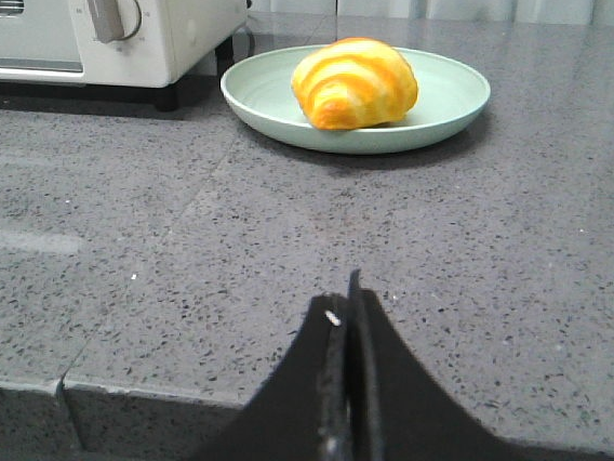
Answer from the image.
**Direction check: does moving the plate near [255, 84] to the bread near [356, 82] mean going left or right in the image?**
Right.

**Quick check: if the gripper pushes 9 cm straight ahead, do the fingertips stop short of the bread near [356, 82]?**
Yes.

**Does a forward translation of 40 cm carry the gripper's fingertips past the point level with the plate near [255, 84]?**
Yes.

